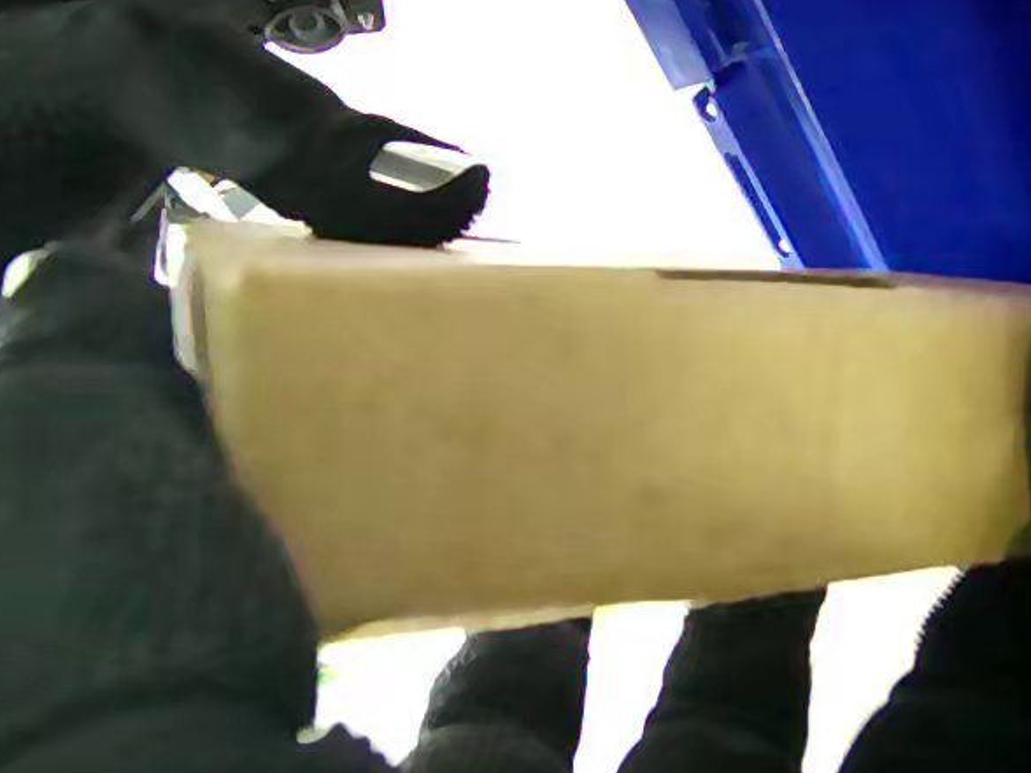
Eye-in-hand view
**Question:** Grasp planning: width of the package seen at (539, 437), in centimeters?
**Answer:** 3.3

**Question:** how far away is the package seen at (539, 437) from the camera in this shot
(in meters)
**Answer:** 0.090

